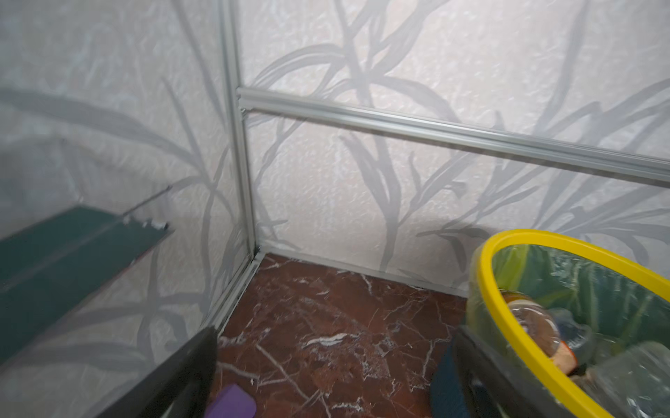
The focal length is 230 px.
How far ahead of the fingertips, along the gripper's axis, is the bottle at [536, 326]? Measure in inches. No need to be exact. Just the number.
4

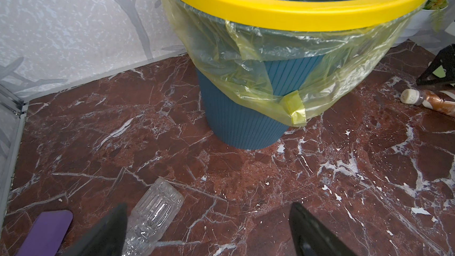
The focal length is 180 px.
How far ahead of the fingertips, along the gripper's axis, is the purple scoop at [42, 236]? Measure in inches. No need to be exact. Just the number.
4

